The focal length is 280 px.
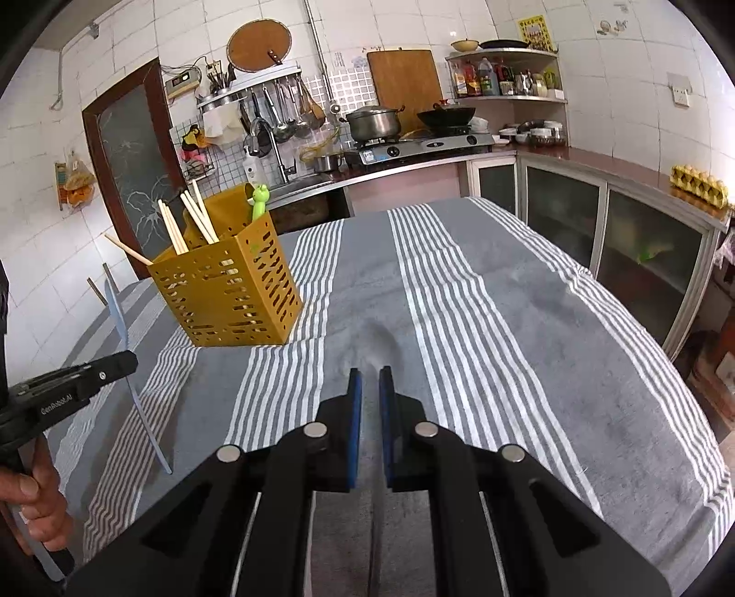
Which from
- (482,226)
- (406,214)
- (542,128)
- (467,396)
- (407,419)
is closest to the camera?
(407,419)

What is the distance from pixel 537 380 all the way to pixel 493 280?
0.138 m

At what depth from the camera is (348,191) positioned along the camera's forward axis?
1.073 meters

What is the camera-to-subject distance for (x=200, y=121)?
111.3 cm

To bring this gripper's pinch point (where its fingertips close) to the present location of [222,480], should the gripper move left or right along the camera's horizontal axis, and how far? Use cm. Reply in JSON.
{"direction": "left", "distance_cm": 3.7}

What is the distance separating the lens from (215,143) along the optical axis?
3.742 feet

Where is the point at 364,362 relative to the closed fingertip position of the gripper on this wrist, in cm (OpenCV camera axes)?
(-0.4, 1.6, 11.6)

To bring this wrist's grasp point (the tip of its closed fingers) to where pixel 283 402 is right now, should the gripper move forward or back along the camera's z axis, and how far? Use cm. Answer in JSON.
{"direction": "forward", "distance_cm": 9.7}

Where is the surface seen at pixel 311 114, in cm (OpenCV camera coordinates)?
(-30.4, -100.8, 125.4)

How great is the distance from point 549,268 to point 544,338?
0.115 metres

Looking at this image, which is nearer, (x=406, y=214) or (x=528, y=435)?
(x=528, y=435)

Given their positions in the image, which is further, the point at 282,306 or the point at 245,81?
the point at 245,81

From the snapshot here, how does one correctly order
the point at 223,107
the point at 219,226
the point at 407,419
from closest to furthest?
the point at 407,419, the point at 219,226, the point at 223,107

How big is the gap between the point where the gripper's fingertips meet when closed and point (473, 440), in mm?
95

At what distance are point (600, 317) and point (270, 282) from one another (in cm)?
33.1

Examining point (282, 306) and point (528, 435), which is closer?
point (528, 435)

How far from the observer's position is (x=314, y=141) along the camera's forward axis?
1373mm

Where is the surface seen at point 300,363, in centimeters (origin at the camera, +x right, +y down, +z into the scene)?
(-6.5, 5.8, 26.3)

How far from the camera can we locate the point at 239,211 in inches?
11.37

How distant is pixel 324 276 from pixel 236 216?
14.8 centimetres

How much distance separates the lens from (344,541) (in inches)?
4.84

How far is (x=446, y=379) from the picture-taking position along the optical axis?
8.22 inches

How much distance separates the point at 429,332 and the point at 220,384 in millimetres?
218

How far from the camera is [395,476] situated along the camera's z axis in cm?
6.4

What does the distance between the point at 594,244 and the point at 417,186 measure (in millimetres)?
834

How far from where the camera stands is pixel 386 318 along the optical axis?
28.6cm

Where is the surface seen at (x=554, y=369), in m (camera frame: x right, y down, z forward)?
(0.146, 0.053, 0.183)
